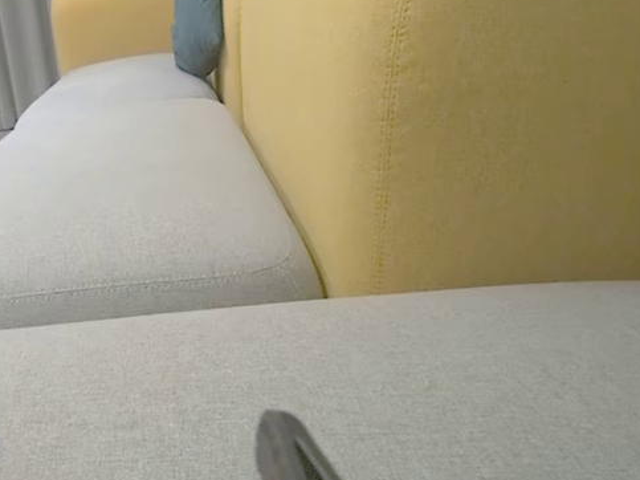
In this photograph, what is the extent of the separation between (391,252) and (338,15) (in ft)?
0.787

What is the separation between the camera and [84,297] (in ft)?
2.185

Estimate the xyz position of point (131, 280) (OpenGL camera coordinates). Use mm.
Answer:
(-194, -37, -683)

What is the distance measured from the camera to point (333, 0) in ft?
2.430

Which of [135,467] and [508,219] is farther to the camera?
[508,219]

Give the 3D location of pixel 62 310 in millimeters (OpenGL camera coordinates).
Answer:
(-265, -68, -658)

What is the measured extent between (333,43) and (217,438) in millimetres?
500

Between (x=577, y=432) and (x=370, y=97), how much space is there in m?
0.364

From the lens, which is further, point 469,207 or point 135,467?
point 469,207

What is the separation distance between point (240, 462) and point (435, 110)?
1.285 ft

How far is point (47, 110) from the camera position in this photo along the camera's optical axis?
1724 mm

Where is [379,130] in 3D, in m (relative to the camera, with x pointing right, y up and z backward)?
(0.047, 0.092, -0.647)

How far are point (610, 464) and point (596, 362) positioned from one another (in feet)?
0.347

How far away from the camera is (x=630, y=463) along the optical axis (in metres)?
0.352

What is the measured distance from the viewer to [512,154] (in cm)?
64.8

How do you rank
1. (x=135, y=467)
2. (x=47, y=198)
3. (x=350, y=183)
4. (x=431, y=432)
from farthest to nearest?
(x=47, y=198)
(x=350, y=183)
(x=431, y=432)
(x=135, y=467)

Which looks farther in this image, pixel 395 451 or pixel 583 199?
pixel 583 199

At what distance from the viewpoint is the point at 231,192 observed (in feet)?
2.984

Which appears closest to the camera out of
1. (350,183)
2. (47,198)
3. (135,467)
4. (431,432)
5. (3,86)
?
(135,467)

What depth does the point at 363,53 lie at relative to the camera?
2.139 ft

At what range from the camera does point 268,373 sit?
0.416 meters

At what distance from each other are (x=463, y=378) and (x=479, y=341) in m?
0.053

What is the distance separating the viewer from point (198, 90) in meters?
1.857
